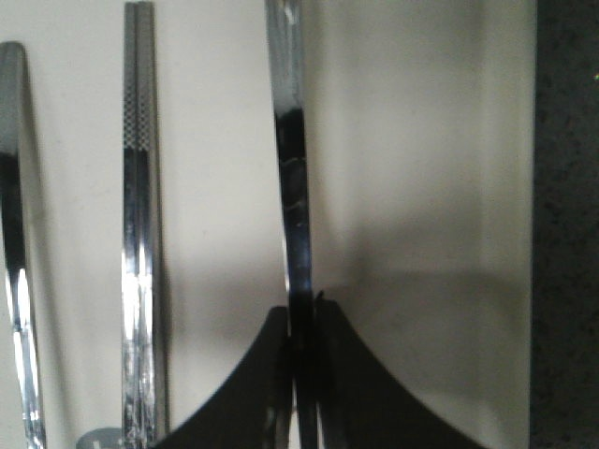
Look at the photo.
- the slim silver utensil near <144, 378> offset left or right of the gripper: 49 millimetres left
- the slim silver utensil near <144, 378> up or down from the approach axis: down
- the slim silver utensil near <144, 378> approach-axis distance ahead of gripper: 15 millimetres
